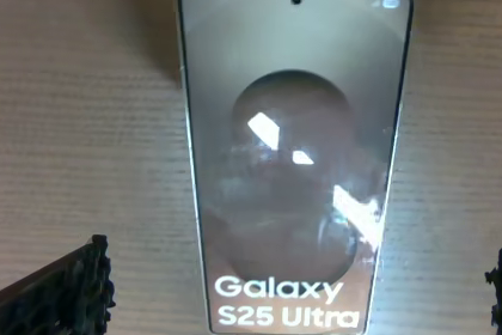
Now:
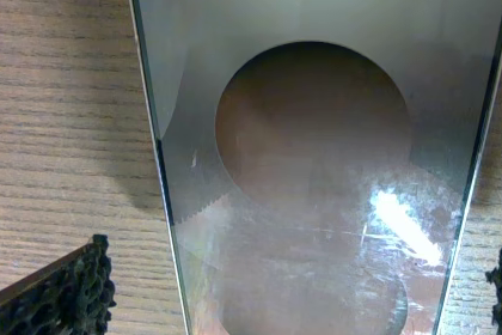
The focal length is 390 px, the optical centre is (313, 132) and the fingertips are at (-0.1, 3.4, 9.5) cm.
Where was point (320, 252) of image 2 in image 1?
[296, 205]
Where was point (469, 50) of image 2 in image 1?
[383, 75]
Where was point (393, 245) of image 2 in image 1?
[345, 198]
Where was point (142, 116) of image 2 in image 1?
[180, 118]
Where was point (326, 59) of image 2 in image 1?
[299, 80]
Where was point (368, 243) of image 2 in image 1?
[328, 197]
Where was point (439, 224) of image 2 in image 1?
[374, 182]
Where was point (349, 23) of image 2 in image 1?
[315, 59]
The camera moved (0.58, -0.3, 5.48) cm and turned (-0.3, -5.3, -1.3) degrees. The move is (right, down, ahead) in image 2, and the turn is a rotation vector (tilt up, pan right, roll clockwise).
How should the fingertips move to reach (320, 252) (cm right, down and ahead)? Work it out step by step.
Match in image 1: (296, 205)
Lens distortion: small
Corrected for the turn = (296, 205) rotated by (0.3, 5.3, 1.3) degrees = (330, 203)
Shift in y = 203 − 252 = -49 px
Pixels from centre = 203 − 132 = 71 px
Depth = (focal length × move down − pixels from centre × move ahead) ÷ shift = (390 × (-0.3) − 71 × 5.48) ÷ (-49) = (-117 − 389.08) ÷ (-49) = -506.08 ÷ (-49) = 10.3 cm
Right of the camera = (x − centre x) × depth ÷ focal length = (320 − 313) × 10.3 ÷ 390 = 0.2 cm
Down from the camera = (y − centre y) × depth ÷ focal length = (252 − 132) × 10.3 ÷ 390 = 3.2 cm
From the fingertips = (right, down, depth) − fingertips = (0.2, 3.2, 10.3) − (-0.1, 3.4, 9.5) = (0.3, -0.2, 0.8) cm
Would the fingertips close on that exact spot? maybe
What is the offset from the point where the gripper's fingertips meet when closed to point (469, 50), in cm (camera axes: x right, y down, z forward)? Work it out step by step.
Match in image 1: (383, 75)
Lens distortion: small
Corrected for the turn = (383, 75) rotated by (0.3, 5.3, 1.3) degrees = (422, 74)
Shift in x = 422 − 469 = -47 px
Pixels from centre = 422 − 313 = 109 px
Depth = (focal length × move right − pixels from centre × move ahead) ÷ shift = (390 × 0.58 − 109 × 5.48) ÷ (-47) = (226.2 − 597.32) ÷ (-47) = -371.12 ÷ (-47) = 7.9 cm
Right of the camera = (x − centre x) × depth ÷ focal length = (469 − 313) × 7.9 ÷ 390 = 3.2 cm
Down from the camera = (y − centre y) × depth ÷ focal length = (50 − 132) × 7.9 ÷ 390 = -1.7 cm
From the fingertips = (right, down, depth) − fingertips = (3.2, -1.7, 7.9) − (-0.1, 3.4, 9.5) = (3.3, -5.1, -1.6) cm
Would the fingertips close on that exact spot? no
